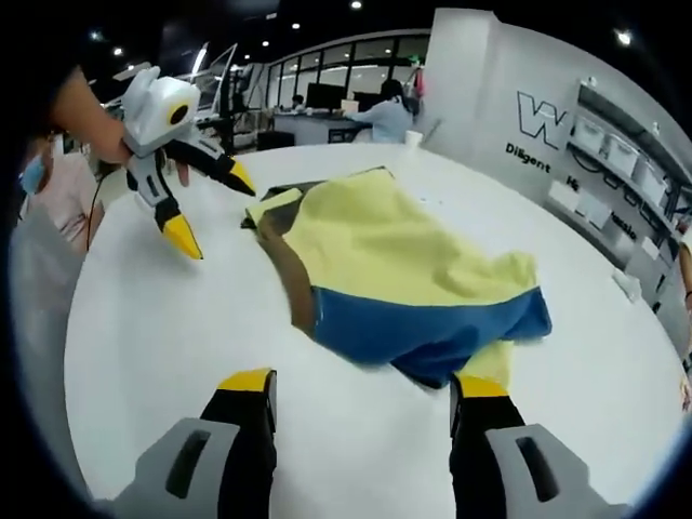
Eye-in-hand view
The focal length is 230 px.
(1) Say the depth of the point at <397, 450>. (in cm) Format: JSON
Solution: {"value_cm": 10.5}
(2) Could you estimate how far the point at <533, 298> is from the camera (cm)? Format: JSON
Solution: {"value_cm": 17.6}
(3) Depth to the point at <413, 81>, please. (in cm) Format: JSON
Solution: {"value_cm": 182.0}
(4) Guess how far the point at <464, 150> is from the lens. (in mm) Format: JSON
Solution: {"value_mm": 2002}
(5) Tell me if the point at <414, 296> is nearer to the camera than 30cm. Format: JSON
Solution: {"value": true}
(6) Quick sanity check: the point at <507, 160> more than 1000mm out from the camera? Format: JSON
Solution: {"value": true}
